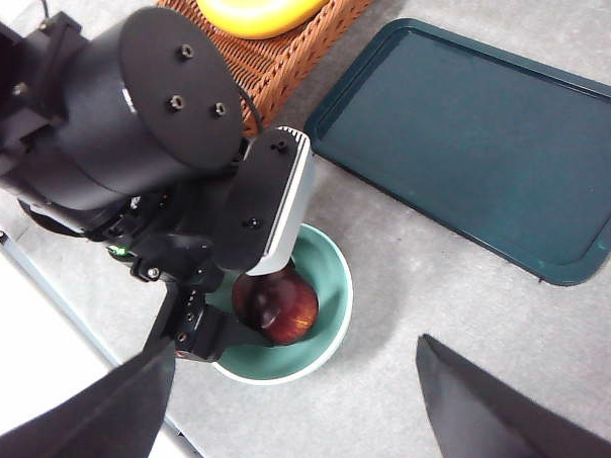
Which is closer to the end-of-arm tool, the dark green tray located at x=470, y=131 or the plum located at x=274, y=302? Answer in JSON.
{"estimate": "plum"}
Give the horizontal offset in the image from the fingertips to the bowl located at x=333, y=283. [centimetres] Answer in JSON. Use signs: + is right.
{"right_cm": 2.7}
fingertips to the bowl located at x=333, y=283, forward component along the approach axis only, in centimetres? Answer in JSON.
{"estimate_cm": 19.6}
